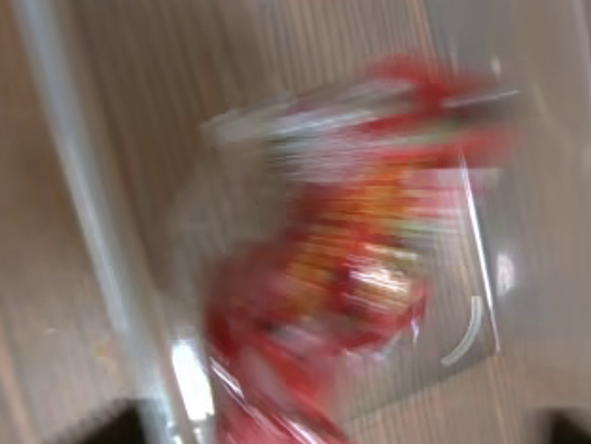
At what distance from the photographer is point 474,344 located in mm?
310

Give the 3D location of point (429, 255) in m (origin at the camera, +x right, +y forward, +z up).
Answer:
(0.066, 0.298, -0.016)

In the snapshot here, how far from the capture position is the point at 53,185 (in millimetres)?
243

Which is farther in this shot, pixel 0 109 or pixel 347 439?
pixel 347 439

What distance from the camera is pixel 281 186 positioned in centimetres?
27.0

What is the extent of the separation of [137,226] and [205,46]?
0.079 metres

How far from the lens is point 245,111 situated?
26.4 centimetres

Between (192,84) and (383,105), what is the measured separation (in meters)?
0.087

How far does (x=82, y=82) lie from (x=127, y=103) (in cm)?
1.8

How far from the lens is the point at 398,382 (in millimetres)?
298

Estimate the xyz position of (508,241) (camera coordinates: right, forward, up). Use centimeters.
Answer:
(11.2, 31.3, -1.0)

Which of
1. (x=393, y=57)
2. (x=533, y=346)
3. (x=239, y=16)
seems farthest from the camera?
(x=533, y=346)

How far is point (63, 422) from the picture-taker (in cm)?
25.0

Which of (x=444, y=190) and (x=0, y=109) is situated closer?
(x=0, y=109)

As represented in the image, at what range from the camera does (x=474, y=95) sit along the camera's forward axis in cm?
30.1

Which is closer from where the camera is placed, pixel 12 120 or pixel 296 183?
pixel 12 120

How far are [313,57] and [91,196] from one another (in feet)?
0.361

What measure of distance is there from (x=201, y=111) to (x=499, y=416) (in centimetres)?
21.9

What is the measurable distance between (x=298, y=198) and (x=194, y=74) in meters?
0.066

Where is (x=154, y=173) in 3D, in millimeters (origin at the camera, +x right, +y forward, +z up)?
(-56, 255, 20)

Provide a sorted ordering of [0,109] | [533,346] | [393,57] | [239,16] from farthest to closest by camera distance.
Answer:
[533,346]
[393,57]
[239,16]
[0,109]

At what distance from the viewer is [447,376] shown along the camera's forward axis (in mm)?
307

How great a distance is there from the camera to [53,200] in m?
0.244
